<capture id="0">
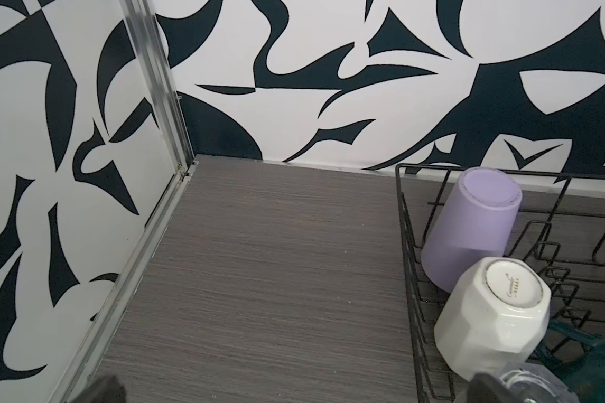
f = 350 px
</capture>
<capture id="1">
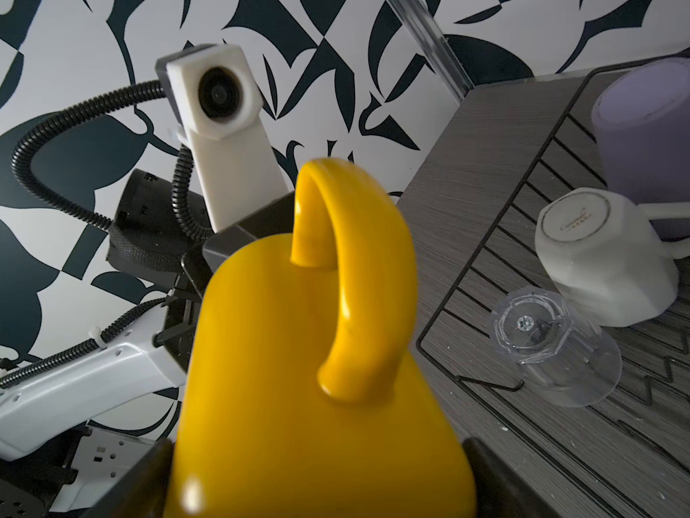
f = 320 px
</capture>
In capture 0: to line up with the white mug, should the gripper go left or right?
Right

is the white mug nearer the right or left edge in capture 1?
Right

